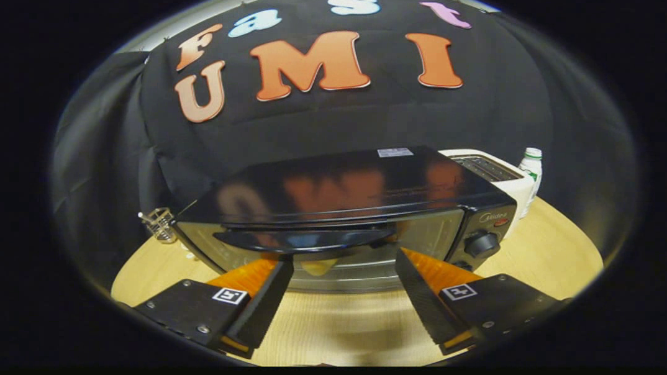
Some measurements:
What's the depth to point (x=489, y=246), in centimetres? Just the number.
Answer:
13.3
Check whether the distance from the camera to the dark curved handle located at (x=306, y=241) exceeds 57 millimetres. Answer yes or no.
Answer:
Yes
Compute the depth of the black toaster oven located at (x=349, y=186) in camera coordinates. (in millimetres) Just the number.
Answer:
202
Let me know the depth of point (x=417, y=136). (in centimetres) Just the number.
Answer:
66.1
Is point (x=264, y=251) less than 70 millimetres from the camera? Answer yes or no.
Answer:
No
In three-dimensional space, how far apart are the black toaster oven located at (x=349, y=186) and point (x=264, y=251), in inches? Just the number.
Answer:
4.4
